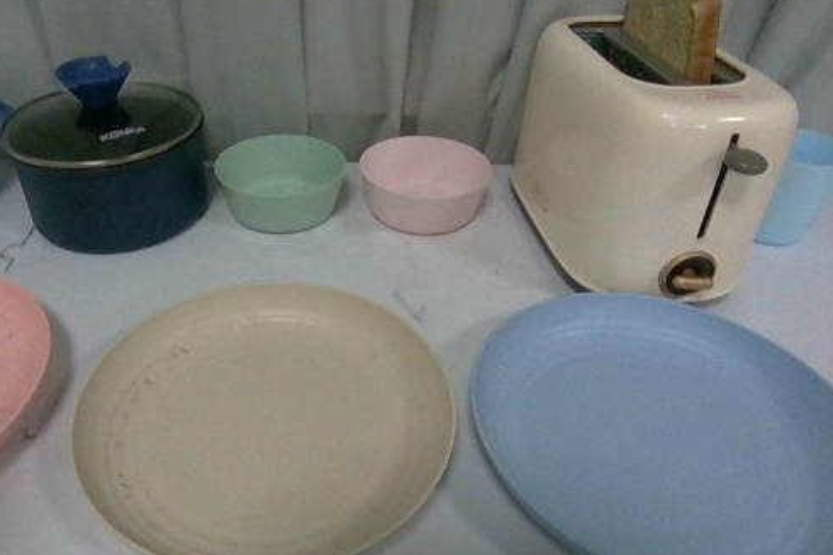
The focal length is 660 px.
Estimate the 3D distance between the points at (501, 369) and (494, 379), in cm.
1.2
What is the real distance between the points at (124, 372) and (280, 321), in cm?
12.2
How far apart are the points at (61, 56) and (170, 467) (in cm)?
40.3
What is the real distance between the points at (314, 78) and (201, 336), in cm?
29.4
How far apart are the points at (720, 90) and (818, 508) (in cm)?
26.8
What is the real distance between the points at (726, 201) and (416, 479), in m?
0.28
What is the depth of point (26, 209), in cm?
58.9
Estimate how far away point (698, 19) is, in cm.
46.5
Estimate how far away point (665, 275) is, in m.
0.47
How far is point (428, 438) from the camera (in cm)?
39.3
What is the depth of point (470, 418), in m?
0.39
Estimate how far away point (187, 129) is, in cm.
57.2
